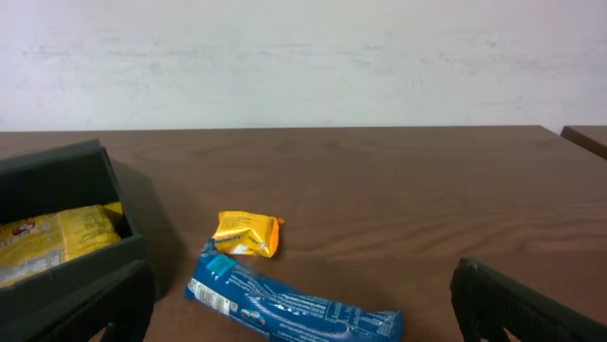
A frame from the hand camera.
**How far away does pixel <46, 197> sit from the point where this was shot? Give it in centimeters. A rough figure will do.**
34 cm

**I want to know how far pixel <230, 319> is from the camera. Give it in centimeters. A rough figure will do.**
26 cm

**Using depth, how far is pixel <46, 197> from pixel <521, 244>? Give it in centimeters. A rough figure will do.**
53 cm

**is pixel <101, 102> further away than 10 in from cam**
Yes

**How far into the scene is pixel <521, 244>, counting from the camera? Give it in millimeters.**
341 mm

